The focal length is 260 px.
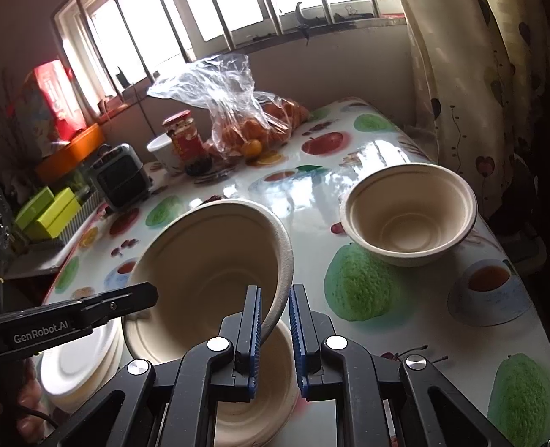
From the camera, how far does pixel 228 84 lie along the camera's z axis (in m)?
0.508

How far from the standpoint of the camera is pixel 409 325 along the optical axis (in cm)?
17.9

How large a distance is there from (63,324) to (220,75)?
1.833 ft

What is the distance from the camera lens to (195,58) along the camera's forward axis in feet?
2.130

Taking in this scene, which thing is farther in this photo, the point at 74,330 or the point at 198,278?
the point at 198,278

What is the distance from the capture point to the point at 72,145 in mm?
595

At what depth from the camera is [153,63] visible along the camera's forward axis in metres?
0.628

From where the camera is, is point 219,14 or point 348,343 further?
point 219,14

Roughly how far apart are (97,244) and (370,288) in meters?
0.518

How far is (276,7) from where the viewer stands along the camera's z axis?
20.40 inches

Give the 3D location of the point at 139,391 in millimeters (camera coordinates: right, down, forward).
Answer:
(-36, 45, 53)

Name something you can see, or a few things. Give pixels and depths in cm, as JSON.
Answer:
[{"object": "white plates", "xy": [77, 365], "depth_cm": 23.3}, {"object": "jar", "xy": [186, 145], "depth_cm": 49.1}, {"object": "tilted bowl", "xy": [208, 276], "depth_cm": 19.5}, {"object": "desk", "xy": [314, 213], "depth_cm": 32.3}]

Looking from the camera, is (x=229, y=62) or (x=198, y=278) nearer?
(x=198, y=278)

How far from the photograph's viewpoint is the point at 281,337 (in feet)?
0.534

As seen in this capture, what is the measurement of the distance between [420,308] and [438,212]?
104 mm

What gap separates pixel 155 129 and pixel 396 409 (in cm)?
89.5

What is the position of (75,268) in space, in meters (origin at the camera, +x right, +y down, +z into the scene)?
(-0.411, 0.093, 0.415)

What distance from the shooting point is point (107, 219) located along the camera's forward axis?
1.749 feet
